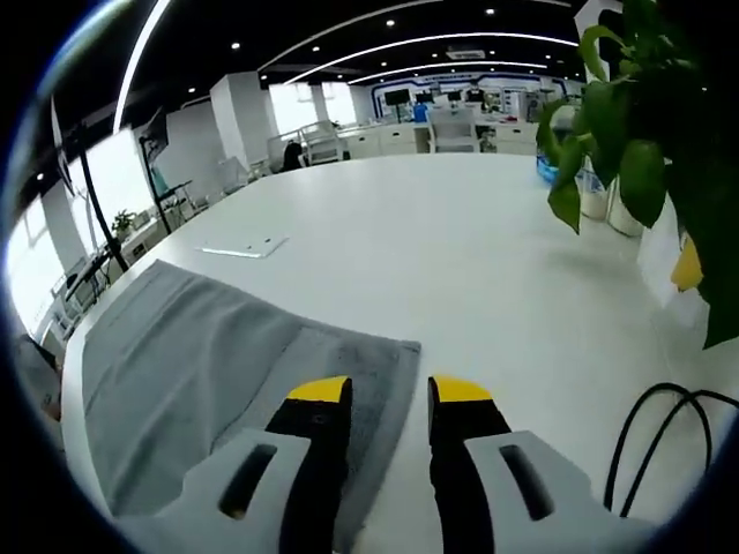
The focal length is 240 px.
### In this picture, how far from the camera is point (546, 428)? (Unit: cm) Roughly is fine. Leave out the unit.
9

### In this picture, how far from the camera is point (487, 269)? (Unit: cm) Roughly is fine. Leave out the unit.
21

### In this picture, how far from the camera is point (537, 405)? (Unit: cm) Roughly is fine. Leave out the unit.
10

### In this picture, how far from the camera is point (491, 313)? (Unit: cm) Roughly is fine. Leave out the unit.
17

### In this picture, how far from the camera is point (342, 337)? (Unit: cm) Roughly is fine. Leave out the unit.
18

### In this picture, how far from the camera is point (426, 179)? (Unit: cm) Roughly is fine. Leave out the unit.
47

